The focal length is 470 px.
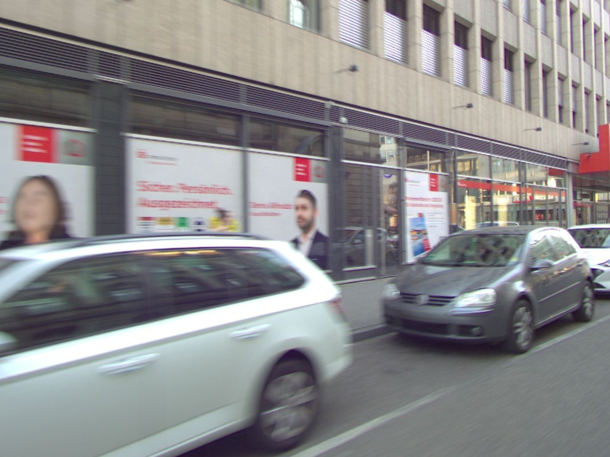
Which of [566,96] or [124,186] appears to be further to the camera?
[566,96]

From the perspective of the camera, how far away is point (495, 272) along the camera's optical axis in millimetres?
5770

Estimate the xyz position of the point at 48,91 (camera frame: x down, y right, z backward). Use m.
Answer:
(-2.18, -4.26, -7.41)

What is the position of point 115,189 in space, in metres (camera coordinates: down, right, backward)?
(-0.58, -2.93, -7.03)

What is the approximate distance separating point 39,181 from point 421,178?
9.54 metres

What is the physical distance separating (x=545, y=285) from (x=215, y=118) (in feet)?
21.9

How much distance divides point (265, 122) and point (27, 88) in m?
4.80

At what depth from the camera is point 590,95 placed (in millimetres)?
23390

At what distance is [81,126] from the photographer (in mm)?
6688

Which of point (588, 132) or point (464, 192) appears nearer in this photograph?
point (464, 192)

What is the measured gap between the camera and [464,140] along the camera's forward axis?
14411mm

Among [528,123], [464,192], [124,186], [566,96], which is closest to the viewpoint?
[124,186]

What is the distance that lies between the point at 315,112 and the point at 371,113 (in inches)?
77.1

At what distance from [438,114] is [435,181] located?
6.05ft

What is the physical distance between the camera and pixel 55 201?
21.1 feet

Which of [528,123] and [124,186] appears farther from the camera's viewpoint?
[528,123]

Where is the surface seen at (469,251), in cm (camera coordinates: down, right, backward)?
(36, 271, -792)

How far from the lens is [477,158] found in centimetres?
1633

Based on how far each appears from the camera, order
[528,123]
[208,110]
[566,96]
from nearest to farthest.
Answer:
[208,110]
[528,123]
[566,96]

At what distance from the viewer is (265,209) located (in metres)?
9.11

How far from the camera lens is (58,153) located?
649cm

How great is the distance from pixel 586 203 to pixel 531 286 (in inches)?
1215

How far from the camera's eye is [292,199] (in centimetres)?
962
